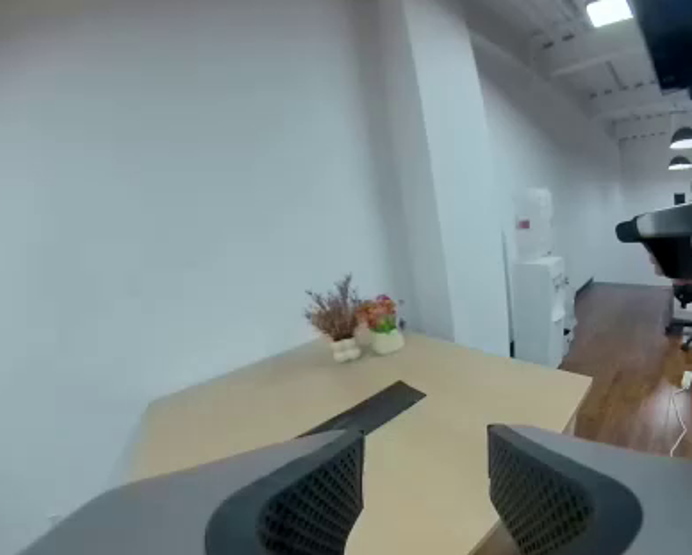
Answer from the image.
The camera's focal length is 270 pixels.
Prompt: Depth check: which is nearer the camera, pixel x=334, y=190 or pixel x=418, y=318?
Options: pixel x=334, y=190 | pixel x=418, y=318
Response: pixel x=334, y=190

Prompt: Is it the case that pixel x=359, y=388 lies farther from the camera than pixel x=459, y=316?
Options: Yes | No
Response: No

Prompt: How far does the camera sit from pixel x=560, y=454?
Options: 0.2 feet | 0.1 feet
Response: 0.2 feet

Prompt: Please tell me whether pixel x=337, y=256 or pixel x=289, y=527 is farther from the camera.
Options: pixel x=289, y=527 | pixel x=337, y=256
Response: pixel x=337, y=256

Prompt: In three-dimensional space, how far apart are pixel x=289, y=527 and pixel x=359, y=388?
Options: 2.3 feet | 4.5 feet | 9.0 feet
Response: 2.3 feet

